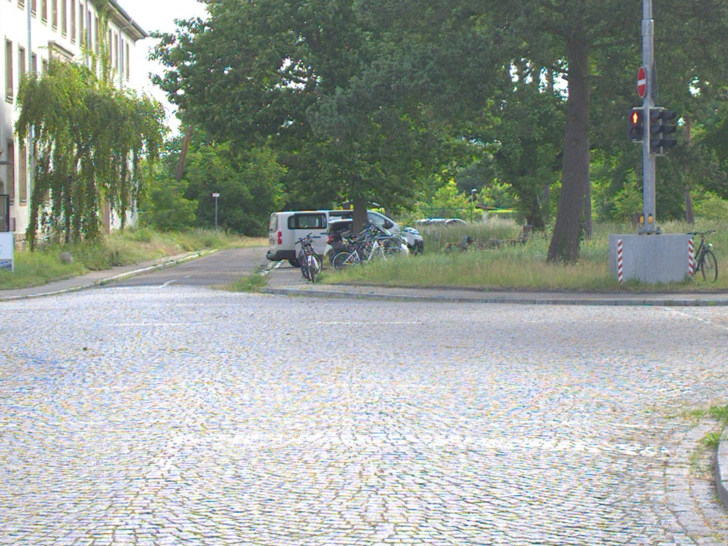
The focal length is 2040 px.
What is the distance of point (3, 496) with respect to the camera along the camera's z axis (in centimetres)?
1137

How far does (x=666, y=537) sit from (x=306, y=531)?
179cm

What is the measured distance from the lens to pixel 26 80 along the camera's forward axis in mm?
69133

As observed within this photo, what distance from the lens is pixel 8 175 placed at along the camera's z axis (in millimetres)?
65383

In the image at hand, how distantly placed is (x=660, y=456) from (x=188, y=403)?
4646 millimetres

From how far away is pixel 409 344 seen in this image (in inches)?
953

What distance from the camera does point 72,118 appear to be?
68593 mm

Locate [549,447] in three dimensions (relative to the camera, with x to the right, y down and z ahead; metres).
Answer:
(1.26, 1.17, 13.87)

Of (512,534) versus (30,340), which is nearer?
(512,534)

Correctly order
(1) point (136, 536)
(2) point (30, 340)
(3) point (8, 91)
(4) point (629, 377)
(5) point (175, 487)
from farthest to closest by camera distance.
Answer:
(3) point (8, 91)
(2) point (30, 340)
(4) point (629, 377)
(5) point (175, 487)
(1) point (136, 536)

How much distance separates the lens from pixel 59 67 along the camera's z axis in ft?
253

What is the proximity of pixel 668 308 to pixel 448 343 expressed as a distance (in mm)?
8572

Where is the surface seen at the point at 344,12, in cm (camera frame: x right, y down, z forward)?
(-52, -708, 5593)

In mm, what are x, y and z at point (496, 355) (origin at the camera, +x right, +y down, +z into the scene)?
(1435, 887, 22167)

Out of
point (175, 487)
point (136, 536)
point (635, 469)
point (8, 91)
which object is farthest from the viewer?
point (8, 91)

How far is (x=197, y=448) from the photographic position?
1343 centimetres

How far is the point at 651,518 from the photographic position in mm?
10864

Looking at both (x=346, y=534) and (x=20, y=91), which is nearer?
(x=346, y=534)

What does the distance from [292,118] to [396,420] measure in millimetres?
44303

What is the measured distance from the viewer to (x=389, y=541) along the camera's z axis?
32.2 ft

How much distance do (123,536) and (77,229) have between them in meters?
61.9

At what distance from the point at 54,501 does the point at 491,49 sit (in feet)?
106

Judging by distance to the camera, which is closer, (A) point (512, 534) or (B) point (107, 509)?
(A) point (512, 534)
